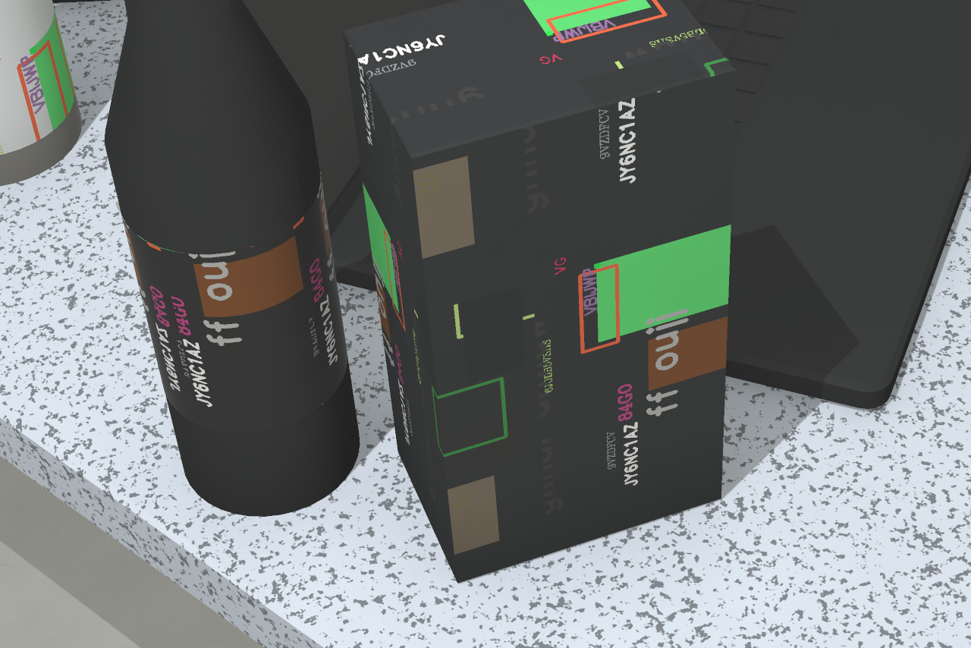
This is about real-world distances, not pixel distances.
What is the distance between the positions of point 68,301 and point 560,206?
263 millimetres

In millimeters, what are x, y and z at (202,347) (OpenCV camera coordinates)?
(-85, 7, 600)

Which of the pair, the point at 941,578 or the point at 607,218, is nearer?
the point at 607,218

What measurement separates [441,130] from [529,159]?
25 millimetres

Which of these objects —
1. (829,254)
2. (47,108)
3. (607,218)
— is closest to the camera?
(607,218)

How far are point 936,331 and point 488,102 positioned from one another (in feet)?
0.792

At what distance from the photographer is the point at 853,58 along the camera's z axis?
791 mm

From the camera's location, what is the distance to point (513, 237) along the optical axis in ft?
1.765

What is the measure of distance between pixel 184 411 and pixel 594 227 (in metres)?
0.159

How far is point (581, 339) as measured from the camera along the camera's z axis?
0.573m

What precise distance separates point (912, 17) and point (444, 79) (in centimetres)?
33.9

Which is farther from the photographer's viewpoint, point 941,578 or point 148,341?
point 148,341

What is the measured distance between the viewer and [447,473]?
0.591m

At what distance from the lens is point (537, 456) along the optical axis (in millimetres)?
600

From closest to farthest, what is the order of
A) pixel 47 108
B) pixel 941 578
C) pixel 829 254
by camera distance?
pixel 941 578
pixel 829 254
pixel 47 108

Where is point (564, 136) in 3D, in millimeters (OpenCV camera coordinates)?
(21, -49, 521)

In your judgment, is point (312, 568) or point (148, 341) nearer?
point (312, 568)

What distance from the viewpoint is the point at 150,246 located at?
1.896 ft

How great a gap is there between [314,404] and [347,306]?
10.0 centimetres

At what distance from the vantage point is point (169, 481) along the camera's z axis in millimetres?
665

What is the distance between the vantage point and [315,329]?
61.0 centimetres

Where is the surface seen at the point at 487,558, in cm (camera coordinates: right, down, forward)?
(0.1, 7.3, 62.3)

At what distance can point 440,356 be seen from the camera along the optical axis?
558mm
